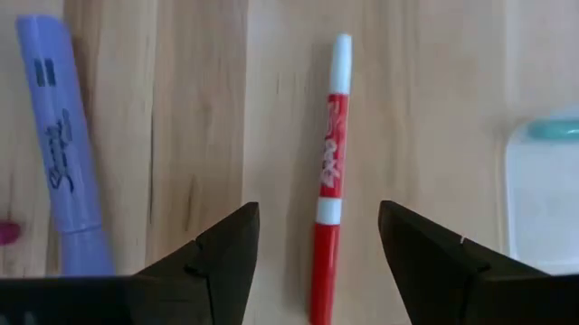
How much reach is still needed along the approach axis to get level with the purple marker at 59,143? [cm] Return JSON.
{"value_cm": 2.0}

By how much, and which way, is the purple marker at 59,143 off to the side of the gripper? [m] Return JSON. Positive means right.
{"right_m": -0.109}

